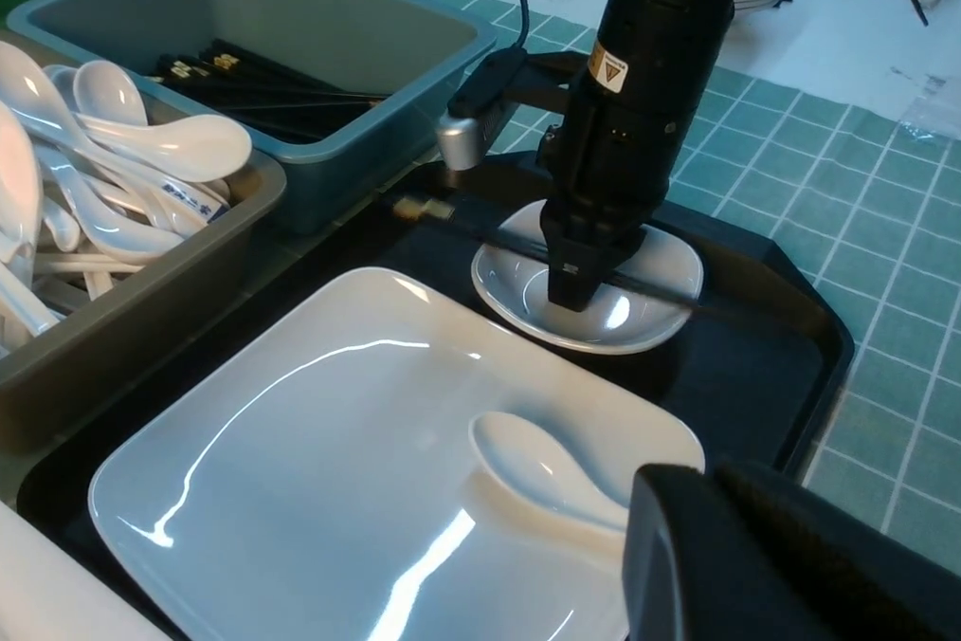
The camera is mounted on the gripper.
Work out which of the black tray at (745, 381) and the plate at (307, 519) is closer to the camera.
plate
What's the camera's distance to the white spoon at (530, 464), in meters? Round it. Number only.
0.44
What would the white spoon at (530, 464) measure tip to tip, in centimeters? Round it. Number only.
9
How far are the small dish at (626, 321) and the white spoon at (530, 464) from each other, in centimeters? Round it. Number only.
11
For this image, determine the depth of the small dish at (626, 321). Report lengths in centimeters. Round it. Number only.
50
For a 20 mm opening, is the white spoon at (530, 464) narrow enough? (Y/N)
N
